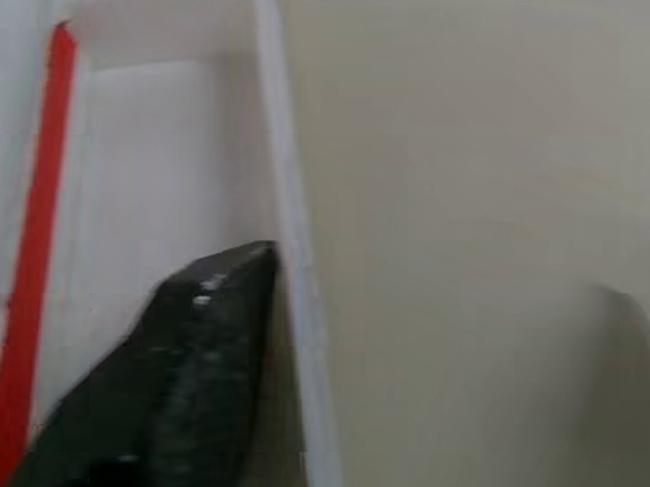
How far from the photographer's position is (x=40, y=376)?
9.5 cm

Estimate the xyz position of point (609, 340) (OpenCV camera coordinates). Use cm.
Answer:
(4.4, 1.5, 9.8)

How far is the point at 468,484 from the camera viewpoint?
0.280ft

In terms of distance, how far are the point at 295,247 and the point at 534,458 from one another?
1.71 inches

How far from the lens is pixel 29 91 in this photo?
0.439 feet

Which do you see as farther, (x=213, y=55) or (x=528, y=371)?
(x=213, y=55)

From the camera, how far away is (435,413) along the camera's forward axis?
0.092m

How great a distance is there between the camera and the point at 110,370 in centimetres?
6.7

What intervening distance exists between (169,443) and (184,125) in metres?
0.074

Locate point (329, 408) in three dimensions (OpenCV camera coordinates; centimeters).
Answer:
(0.1, 2.0, 8.0)

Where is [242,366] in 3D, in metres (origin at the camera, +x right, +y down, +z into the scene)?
(-0.010, 0.015, 0.082)

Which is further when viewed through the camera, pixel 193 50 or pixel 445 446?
pixel 193 50

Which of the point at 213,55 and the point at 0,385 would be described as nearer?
the point at 0,385

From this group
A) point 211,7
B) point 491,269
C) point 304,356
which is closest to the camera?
point 304,356

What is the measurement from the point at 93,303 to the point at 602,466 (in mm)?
77

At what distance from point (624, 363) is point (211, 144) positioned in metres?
0.079

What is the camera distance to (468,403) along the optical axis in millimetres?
93

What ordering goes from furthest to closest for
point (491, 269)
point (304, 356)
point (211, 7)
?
1. point (211, 7)
2. point (491, 269)
3. point (304, 356)

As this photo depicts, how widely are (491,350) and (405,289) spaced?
17 mm

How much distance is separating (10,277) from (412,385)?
2.46 inches

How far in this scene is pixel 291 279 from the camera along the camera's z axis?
8.8cm

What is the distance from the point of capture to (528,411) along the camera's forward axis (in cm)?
9.2

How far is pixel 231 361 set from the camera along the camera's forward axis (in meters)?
0.077
